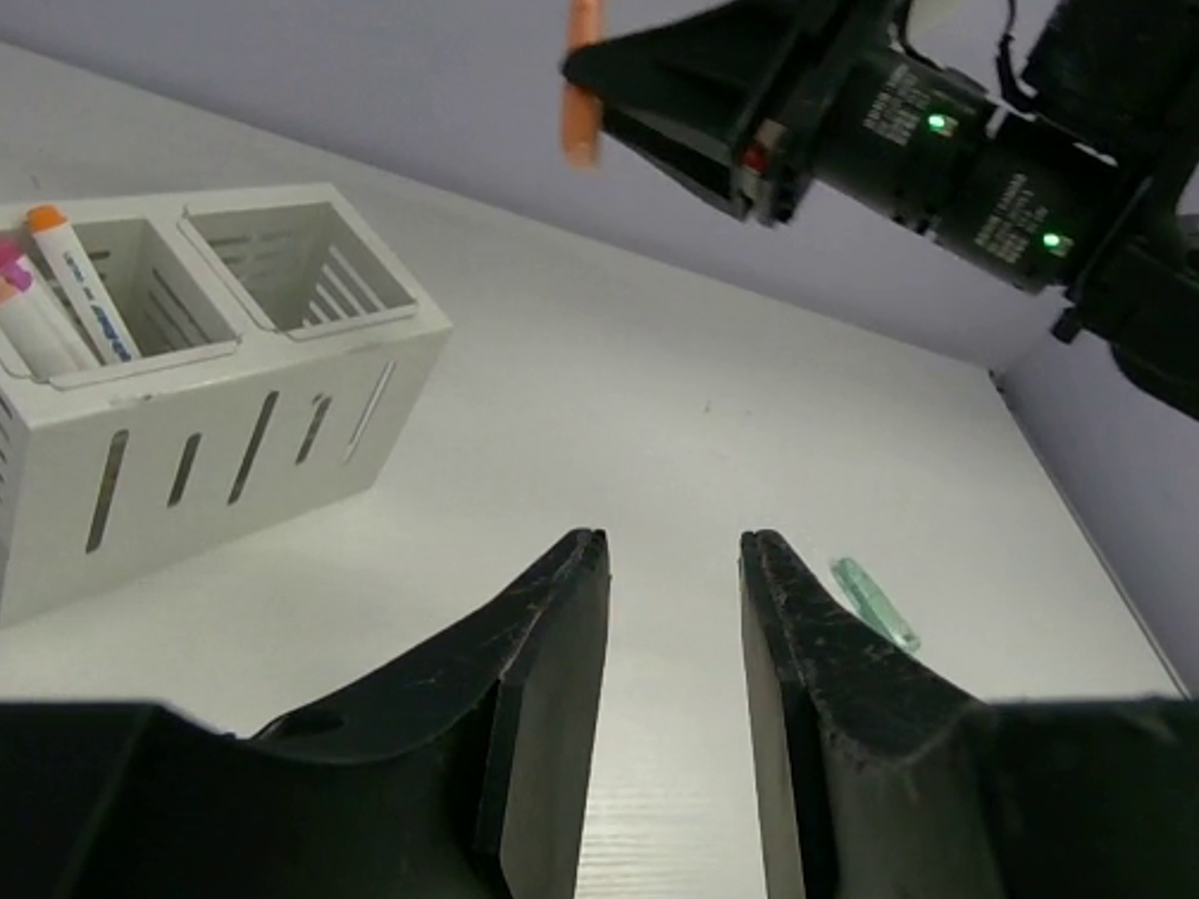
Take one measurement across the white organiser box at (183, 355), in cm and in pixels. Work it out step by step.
Actual span ≈ 16.1 cm
Endpoints: (128, 198), (245, 533)
Apparent span = √((245 - 128)² + (533 - 198)²) = 355 px
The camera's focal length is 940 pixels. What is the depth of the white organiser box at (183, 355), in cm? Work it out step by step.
Depth = focal length · actual span / apparent span = 940 · 16.1 / 355 = 42.6 cm
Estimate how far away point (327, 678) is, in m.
0.436
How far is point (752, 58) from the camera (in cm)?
33.9
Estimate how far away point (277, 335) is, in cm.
38.7
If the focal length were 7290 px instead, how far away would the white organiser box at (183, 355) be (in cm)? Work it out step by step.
Depth = focal length · actual span / apparent span = 7290 · 16.1 / 355 = 330.6 cm
